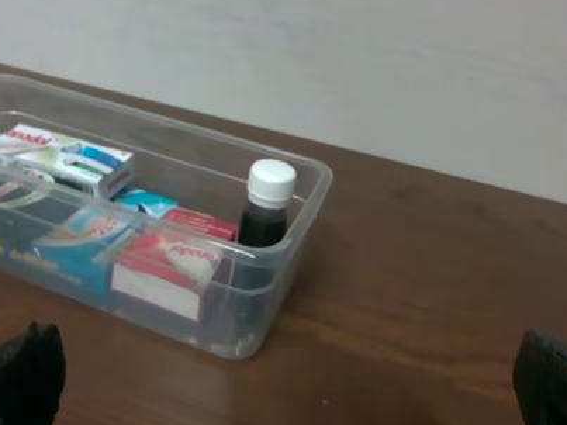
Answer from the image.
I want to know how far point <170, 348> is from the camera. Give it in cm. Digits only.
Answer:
30.4
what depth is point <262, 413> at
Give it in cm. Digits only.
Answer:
27.4
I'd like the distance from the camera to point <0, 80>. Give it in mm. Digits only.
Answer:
388
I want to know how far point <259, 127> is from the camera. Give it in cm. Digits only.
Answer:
63.7
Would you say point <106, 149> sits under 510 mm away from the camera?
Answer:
Yes.
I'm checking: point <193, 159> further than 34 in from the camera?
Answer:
No.
